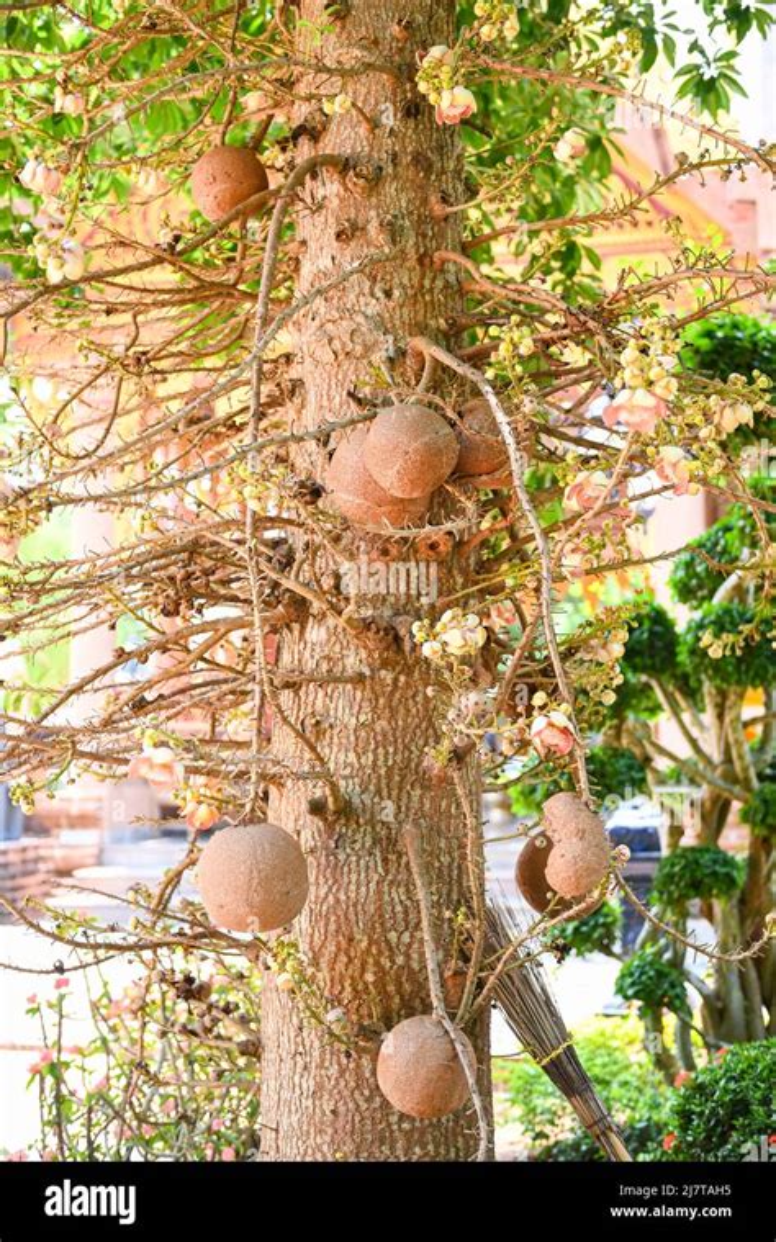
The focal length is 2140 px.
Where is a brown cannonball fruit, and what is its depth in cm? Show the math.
Location: (252, 877)
Opposite edges: (197, 881), (306, 876)
Span in pixels = √((306 - 197)² + (881 - 876)²) = 109 px
Actual span ≈ 15.5 cm
Distance from the camera = focal length × actual span / span in pixels = 2140 × 15.5 / 109 = 304.3 cm
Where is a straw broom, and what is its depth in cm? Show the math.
Location: (545, 1031)
Opposite edges: (487, 913), (614, 1159)
Span in pixels = √((614 - 487)² + (1159 - 913)²) = 277 px
Actual span ≈ 49.8 cm
Distance from the camera = focal length × actual span / span in pixels = 2140 × 49.8 / 277 = 384.7 cm
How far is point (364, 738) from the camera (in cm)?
347.2
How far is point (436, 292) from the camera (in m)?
3.557
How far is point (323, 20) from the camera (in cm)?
358.8
